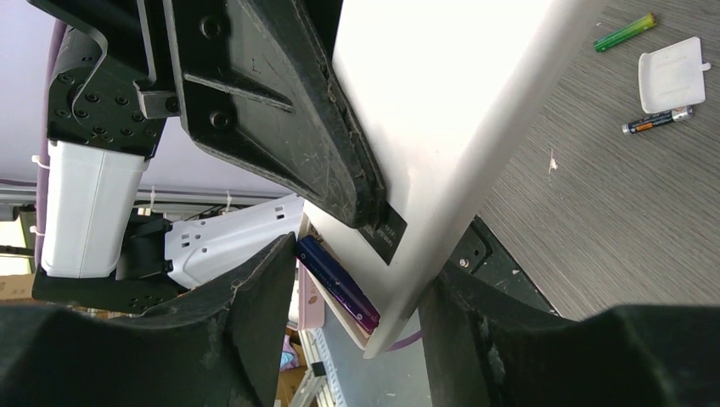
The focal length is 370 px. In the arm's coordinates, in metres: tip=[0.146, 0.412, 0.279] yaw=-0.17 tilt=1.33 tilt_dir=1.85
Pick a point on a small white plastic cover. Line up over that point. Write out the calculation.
Small white plastic cover: pixel (671, 68)
Spot straight below the gripper: (657, 258)
Error right in the picture: about 0.030 m
Error up in the picture: about 0.141 m
Picture right, in the arm's axes = (cos(yaw), sin(yaw)) = (cos(-0.17), sin(-0.17)) = (0.986, -0.169)
Picture up, in the arm's axes = (-sin(yaw), cos(yaw)) = (0.169, 0.986)
Move = error right * picture right + error up * picture up = 0.030 * (0.986, -0.169) + 0.141 * (0.169, 0.986) = (0.053, 0.134) m
New position = tip + move = (0.146, 0.412) + (0.053, 0.134) = (0.199, 0.546) m
Distance to move = sqrt(0.053^2 + 0.134^2) = 0.144 m
Lined up already (within 0.02 m)? 0.144 >= 0.02, so no
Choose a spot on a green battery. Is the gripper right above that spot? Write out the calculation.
Green battery: pixel (646, 23)
Spot straight below the gripper: (657, 258)
Error right in the picture: about 0.022 m, after correcting for the viewing angle (in raw pixels, the point is left of the landing spot)
Error up in the picture: about 0.181 m
Picture right, in the arm's axes = (cos(yaw), sin(yaw)) = (cos(-0.17), sin(-0.17)) = (0.986, -0.169)
Picture up, in the arm's axes = (-sin(yaw), cos(yaw)) = (0.169, 0.986)
Move = error right * picture right + error up * picture up = 0.022 * (0.986, -0.169) + 0.181 * (0.169, 0.986) = (0.052, 0.175) m
New position = tip + move = (0.146, 0.412) + (0.052, 0.175) = (0.198, 0.587) m
Distance to move = sqrt(0.052^2 + 0.175^2) = 0.183 m
Lined up (within 0.02 m)? 0.183 >= 0.02, so no
